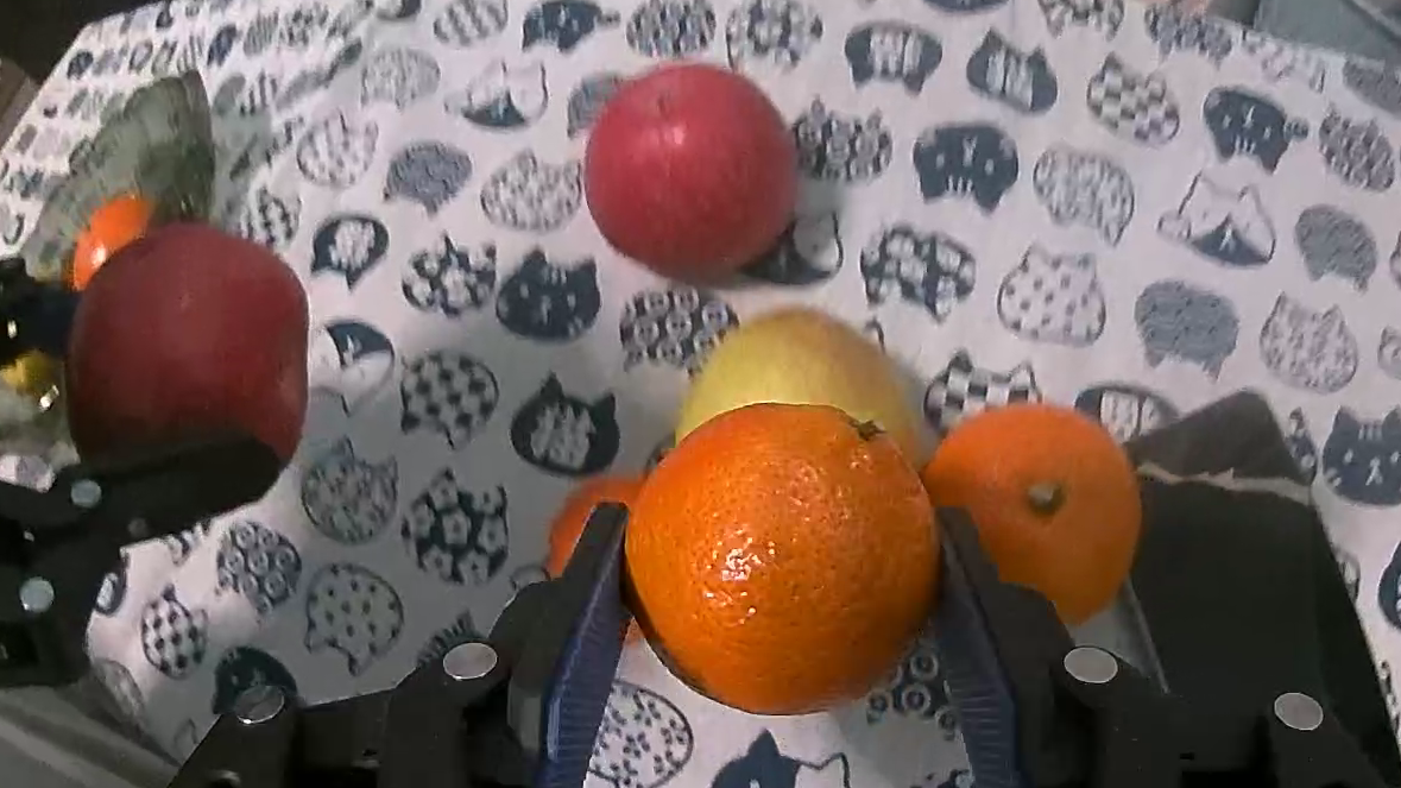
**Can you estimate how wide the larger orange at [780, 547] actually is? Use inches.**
1.8 in

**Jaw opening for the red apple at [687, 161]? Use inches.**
2.6 in

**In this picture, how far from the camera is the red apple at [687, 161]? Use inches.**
8.2 in

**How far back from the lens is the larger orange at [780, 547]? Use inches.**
3.6 in

